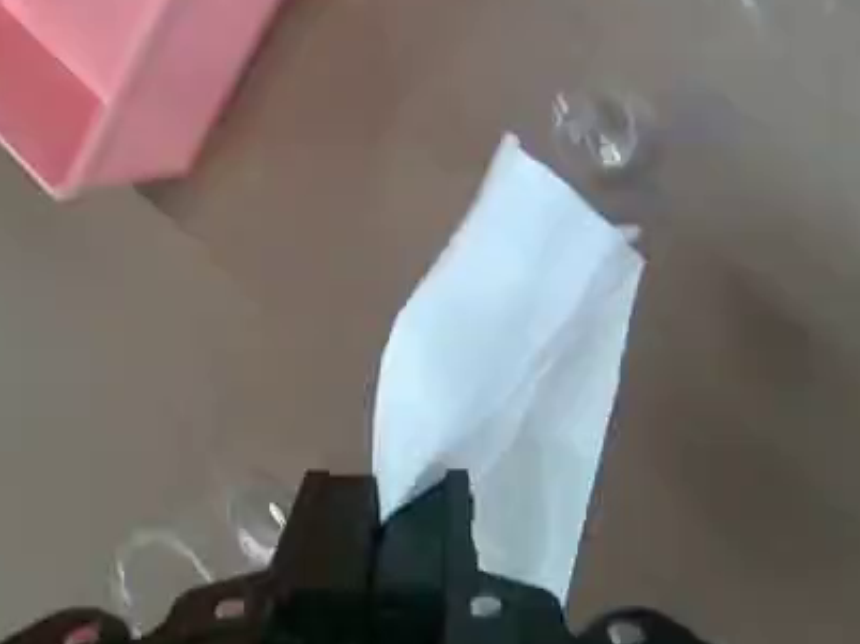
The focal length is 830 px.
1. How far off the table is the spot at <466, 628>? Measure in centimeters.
34.4 centimetres
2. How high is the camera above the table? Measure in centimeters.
42.8 centimetres
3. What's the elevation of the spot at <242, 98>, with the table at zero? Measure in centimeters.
0.0 centimetres
